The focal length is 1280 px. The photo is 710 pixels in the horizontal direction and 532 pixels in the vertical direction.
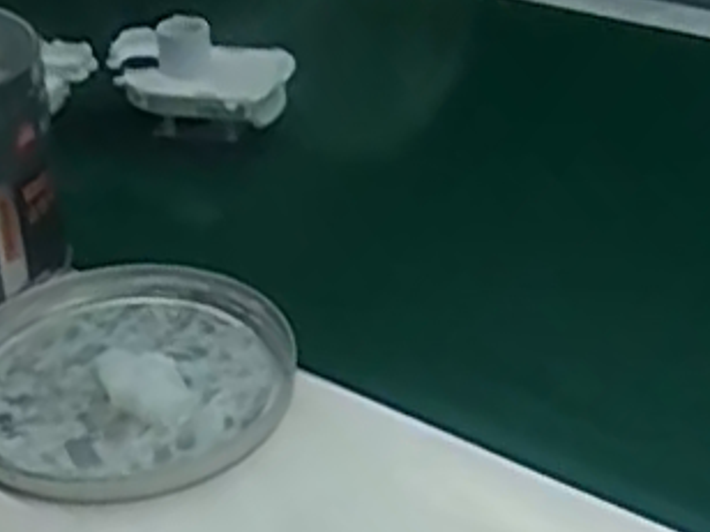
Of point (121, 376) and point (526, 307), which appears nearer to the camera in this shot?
point (121, 376)

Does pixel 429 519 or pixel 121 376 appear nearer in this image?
pixel 429 519

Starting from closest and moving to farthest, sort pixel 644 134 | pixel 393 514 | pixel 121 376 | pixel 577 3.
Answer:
pixel 393 514, pixel 121 376, pixel 577 3, pixel 644 134

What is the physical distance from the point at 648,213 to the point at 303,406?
61.1 cm

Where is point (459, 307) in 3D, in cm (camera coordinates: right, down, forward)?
(8.4, 3.3, 104.3)

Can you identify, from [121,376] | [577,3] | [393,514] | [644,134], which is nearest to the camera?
[393,514]

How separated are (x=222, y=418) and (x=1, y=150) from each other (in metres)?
0.134

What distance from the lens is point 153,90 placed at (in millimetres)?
675

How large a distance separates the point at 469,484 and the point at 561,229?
61.8 cm

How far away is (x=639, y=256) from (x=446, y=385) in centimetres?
18.3

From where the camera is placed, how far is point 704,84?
95.3cm

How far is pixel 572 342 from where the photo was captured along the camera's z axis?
1.064 m

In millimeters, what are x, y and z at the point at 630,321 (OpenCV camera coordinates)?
(222, 45, 1057)

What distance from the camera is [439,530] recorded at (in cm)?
41.1

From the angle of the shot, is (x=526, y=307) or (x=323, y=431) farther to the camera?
(x=526, y=307)

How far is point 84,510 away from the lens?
0.426 metres

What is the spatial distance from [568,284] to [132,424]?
0.651 meters

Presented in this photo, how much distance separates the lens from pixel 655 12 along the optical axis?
0.864m

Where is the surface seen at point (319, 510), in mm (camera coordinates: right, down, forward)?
(-12, 79, 416)

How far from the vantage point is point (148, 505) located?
0.426m

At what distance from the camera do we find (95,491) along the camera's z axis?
431mm

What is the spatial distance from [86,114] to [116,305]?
0.628 ft

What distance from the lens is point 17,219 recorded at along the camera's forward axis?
0.510 meters
